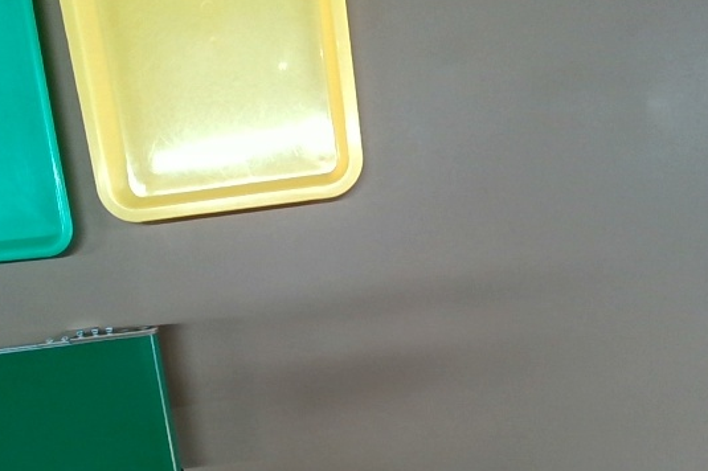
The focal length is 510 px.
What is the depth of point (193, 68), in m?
0.508
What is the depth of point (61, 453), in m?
0.507
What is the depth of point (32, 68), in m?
0.508
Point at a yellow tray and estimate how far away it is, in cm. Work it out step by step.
Pixel: (217, 87)
Endpoints: (83, 105), (352, 76)
Size in the image = √((352 − 83)² + (105 − 76)²) = 271 px
Real size ≈ 26.2 cm
Depth = focal length × real size ÷ size in the image = 510 × 26.2 ÷ 271 = 49.3 cm
